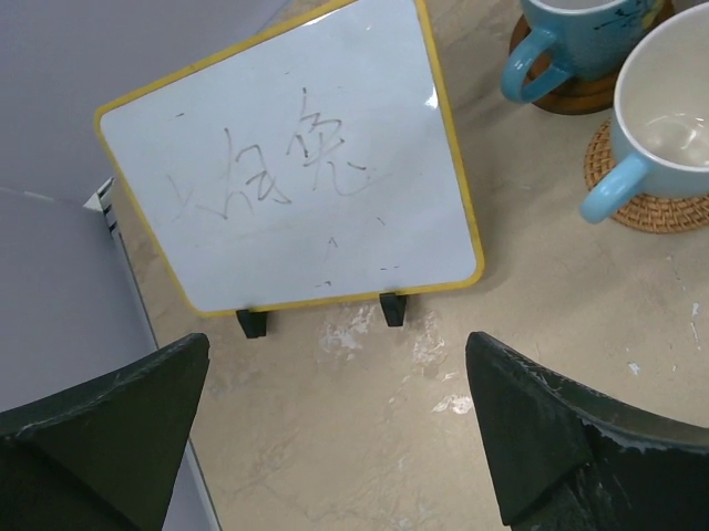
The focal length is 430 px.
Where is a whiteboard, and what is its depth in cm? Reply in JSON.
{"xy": [289, 166], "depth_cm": 33.0}
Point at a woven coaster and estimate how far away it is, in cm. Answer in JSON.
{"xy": [654, 215], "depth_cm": 29.4}
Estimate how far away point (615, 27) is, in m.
0.238
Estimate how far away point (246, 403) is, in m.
0.439
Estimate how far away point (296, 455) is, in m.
0.407
